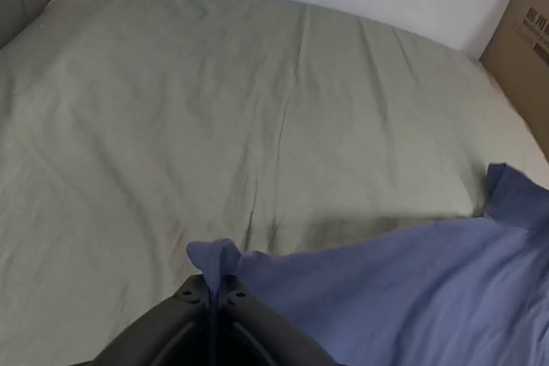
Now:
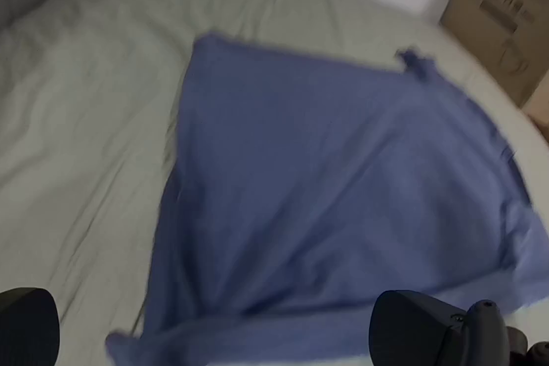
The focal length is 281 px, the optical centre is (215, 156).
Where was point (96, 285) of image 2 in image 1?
out of view
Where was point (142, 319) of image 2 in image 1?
out of view
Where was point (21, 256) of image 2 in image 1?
out of view
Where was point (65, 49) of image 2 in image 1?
out of view
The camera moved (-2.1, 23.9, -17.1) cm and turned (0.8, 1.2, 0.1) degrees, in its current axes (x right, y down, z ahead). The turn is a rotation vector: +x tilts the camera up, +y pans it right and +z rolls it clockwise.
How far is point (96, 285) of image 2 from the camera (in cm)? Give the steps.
In image 1: out of view, so can't triangulate
Depth ≈ 19.4 cm
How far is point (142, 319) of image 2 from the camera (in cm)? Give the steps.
In image 1: out of view, so can't triangulate
Depth ≈ 18.0 cm
